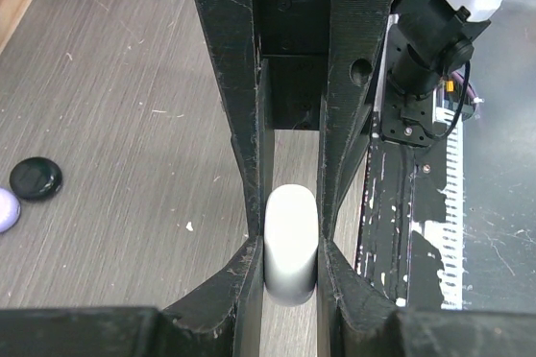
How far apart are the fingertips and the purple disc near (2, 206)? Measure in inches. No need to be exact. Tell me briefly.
Distance from the claw tips to the purple disc near (2, 206) is estimated at 15 inches.
